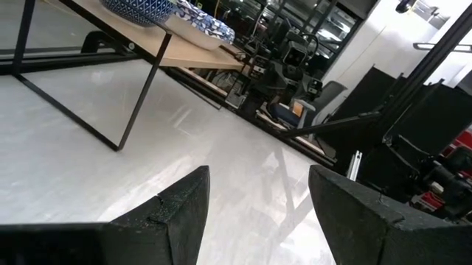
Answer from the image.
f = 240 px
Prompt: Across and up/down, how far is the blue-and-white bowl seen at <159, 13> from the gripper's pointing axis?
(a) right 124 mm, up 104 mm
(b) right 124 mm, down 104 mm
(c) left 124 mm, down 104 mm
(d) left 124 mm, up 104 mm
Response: d

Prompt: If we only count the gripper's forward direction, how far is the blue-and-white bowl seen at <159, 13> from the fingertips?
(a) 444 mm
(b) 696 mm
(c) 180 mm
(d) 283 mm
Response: d

